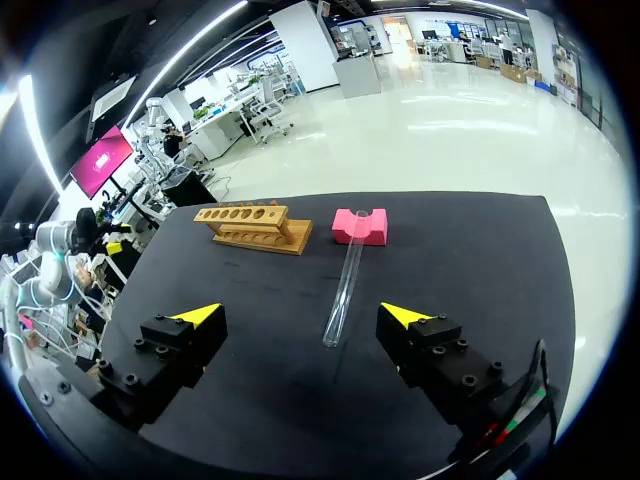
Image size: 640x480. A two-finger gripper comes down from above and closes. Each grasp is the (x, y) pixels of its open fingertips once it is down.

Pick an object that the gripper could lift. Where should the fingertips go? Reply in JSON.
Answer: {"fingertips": [[350, 249], [369, 210]]}

